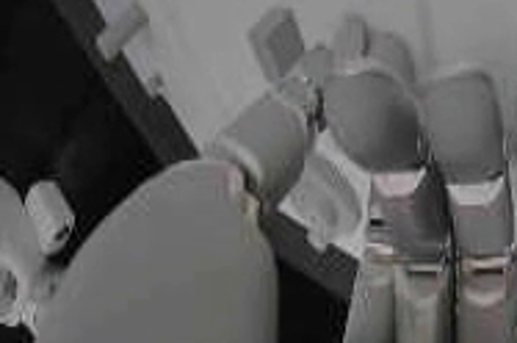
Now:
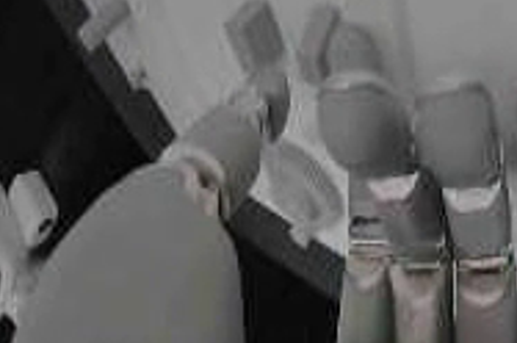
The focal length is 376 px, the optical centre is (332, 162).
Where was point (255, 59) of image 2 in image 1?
[279, 68]
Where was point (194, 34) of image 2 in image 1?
[214, 43]
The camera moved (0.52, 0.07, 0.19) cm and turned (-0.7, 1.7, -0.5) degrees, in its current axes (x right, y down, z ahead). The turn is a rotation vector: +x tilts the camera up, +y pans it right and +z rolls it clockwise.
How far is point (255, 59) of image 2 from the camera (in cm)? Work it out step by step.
In image 1: (279, 68)
Lens distortion: too large to triangulate
Depth by eye ≈ 14.1 cm
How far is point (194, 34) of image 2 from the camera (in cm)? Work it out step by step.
In image 1: (214, 43)
Lens distortion: too large to triangulate
Depth by eye ≈ 21.2 cm
